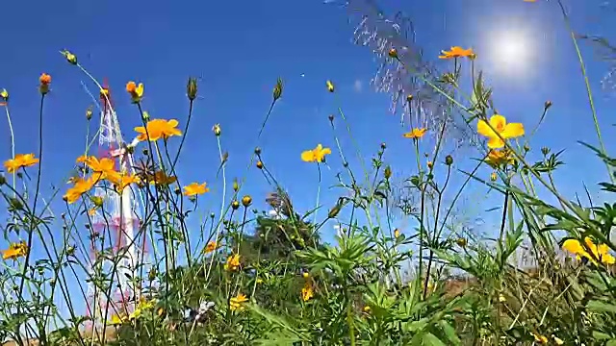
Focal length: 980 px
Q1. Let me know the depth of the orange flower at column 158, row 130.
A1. roughly 122.8 centimeters

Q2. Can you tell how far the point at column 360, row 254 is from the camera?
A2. roughly 95.5 centimeters

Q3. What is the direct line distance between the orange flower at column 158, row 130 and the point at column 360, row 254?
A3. roughly 38.5 centimeters

